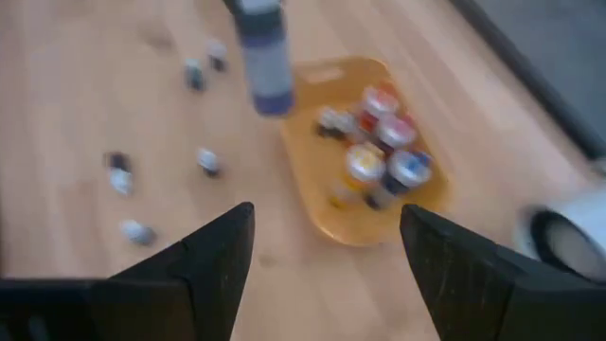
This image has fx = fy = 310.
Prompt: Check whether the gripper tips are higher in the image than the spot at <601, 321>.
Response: yes

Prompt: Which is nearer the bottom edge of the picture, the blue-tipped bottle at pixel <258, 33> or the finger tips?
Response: the finger tips

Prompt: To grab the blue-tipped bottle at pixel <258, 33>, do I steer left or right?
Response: left

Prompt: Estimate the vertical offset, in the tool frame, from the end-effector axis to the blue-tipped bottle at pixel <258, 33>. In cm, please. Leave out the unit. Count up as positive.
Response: 6.9

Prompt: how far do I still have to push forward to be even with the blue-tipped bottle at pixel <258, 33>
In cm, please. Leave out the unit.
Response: 12.4

